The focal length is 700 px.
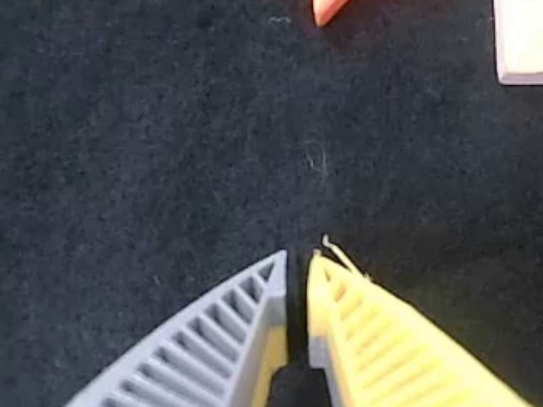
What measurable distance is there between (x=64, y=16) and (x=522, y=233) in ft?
0.33

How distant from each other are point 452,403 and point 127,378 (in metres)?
0.04

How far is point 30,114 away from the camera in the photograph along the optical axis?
0.472ft

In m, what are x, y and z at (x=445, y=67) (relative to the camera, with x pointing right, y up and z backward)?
(0.034, 0.026, -0.133)

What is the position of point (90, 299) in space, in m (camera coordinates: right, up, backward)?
(-0.035, -0.018, -0.140)

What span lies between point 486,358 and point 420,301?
0.02m

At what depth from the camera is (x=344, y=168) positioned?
0.13 metres

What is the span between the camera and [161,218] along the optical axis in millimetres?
139

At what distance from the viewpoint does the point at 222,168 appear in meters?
0.14

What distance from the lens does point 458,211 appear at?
13.2 centimetres

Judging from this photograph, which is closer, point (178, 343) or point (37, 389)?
point (178, 343)

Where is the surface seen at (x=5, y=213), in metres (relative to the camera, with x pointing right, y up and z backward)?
(-0.052, -0.002, -0.143)

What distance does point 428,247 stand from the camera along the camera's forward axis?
132 millimetres

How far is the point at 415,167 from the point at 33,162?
75 millimetres

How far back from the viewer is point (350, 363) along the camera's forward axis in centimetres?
10.1

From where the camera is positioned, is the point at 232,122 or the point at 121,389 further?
the point at 232,122

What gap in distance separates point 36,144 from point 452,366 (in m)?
0.09

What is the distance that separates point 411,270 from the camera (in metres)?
0.13

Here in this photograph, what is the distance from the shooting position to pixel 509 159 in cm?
13.1

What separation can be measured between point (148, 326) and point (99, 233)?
0.02 meters

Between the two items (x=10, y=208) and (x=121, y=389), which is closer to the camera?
(x=121, y=389)
